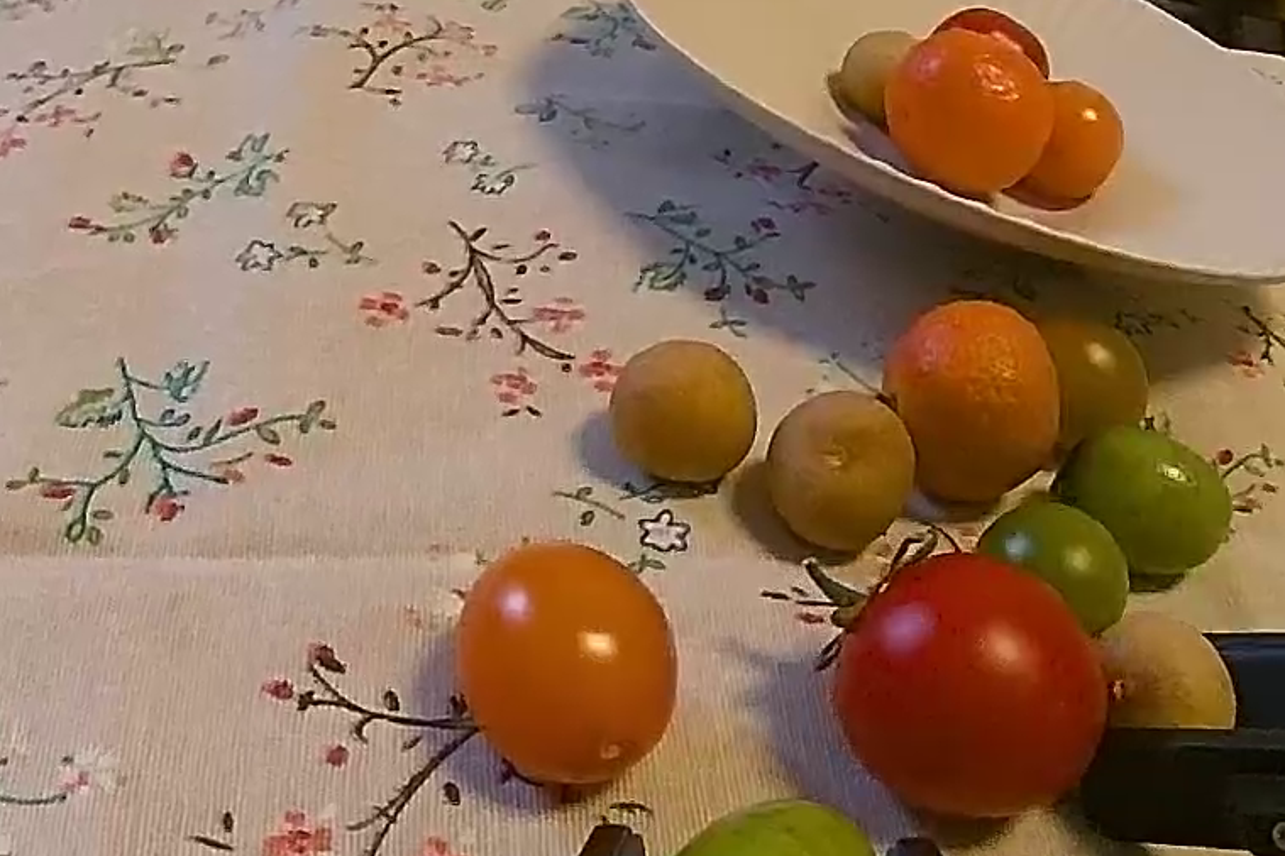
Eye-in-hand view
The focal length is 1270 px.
Q: To move the orange at [972, 389] toward the middle of the image, do I slide it right or left?
a: left
b: right
A: a
Q: If x increases rightward in the image, is the image x of the orange at [972, 389] minus the image x of the tan fruit at [681, 405] positive or negative?
a: positive
b: negative
A: a
Q: Suppose the picture is drawn on a screen starting at its bottom row. Which shows up first, the tan fruit at [681, 405] or the red tomato at [972, 696]?
a: the red tomato
b: the tan fruit
A: a
